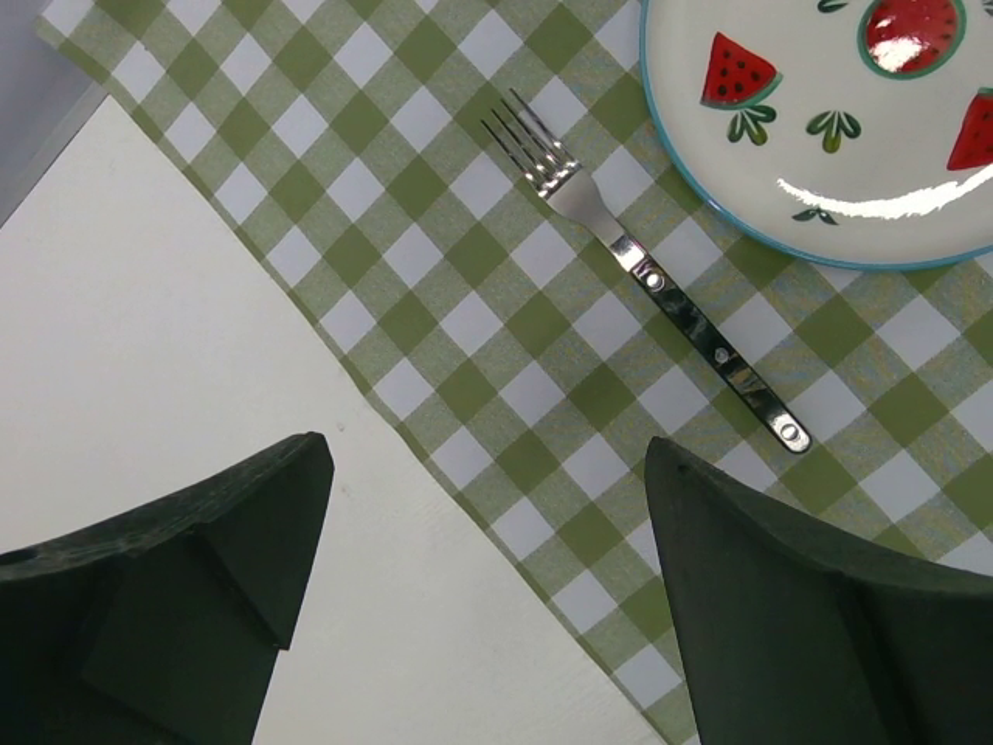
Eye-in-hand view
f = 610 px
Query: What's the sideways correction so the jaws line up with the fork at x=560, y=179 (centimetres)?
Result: Right by 3.0 cm
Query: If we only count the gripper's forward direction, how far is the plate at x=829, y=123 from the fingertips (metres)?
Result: Roughly 0.174 m
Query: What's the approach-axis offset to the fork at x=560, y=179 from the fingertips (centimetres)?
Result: Roughly 18.0 cm
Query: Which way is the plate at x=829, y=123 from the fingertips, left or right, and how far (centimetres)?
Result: Right by 14.6 cm
